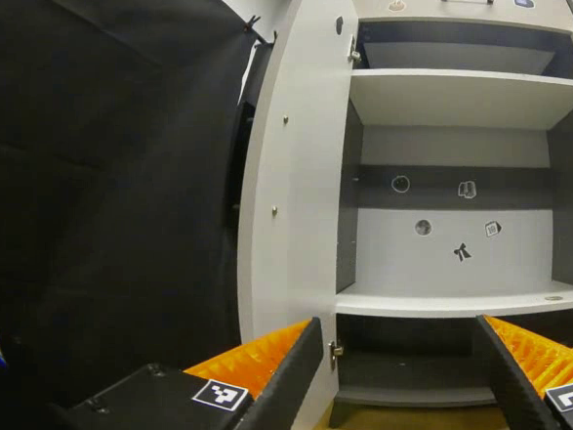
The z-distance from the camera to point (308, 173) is 368mm.
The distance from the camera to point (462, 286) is 634mm.
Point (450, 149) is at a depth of 645mm.
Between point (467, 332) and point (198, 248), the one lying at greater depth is point (198, 248).
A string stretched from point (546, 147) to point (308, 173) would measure 630mm.
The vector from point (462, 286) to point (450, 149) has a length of 384mm.
